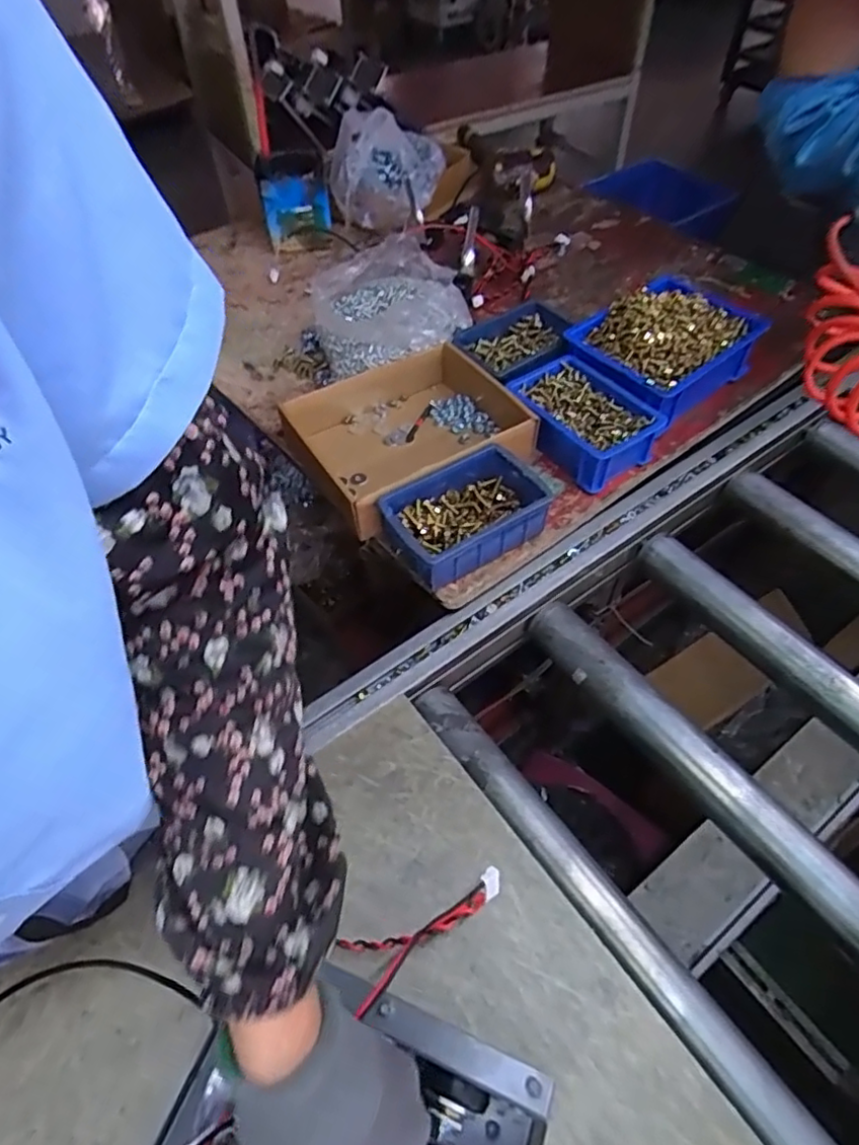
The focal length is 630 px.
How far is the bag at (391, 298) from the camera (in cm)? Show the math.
Endpoints: (313, 323), (455, 270)
Real size ~ 18.6 cm
Apparent size = sqrt((455 - 313)**2 + (323 - 270)**2) = 152 px
Depth = focal length * real size / apparent size = 630 * 18.6 / 152 = 77.1 cm
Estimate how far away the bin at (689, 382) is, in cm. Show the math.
Endpoints: (564, 340), (769, 323)
Real size ~ 24.0 cm
Apparent size = sqrt((769 - 564)**2 + (340 - 323)**2) = 206 px
Depth = focal length * real size / apparent size = 630 * 24.0 / 206 = 73.4 cm
